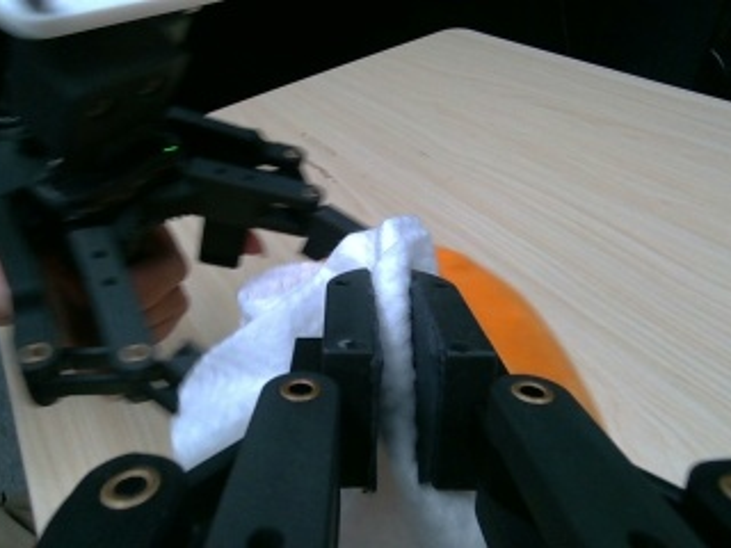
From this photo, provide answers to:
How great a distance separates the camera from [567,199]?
367 millimetres

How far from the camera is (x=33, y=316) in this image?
0.12 m

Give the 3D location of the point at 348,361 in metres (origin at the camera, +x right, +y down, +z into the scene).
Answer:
(-0.003, 0.013, 0.073)

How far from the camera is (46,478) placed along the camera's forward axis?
0.758ft

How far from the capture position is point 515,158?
0.41 metres

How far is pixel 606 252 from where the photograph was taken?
324mm

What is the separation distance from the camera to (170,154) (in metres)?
0.17

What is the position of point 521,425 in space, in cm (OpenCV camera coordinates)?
(1.9, 1.9, 6.2)

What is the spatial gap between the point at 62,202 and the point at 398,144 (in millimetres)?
340

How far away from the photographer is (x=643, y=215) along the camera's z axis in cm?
34.8

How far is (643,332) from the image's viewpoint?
27.6cm

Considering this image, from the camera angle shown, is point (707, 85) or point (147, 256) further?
point (707, 85)

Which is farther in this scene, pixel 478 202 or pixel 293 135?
pixel 293 135

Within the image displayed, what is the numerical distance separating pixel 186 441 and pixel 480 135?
0.40 meters

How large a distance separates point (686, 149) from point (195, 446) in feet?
1.45

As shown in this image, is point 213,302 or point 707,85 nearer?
point 213,302

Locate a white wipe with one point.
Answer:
(243, 343)

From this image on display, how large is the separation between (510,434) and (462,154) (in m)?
0.39
